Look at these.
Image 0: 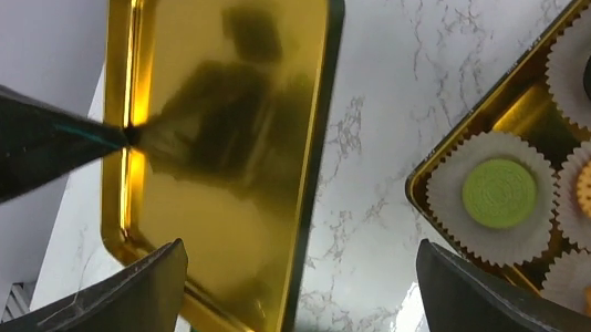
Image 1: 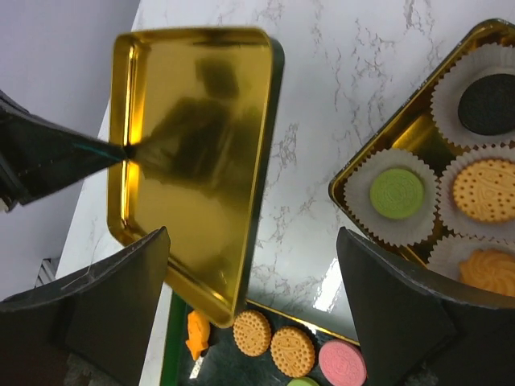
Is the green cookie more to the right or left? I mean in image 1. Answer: Right
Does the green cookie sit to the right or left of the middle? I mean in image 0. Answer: Right
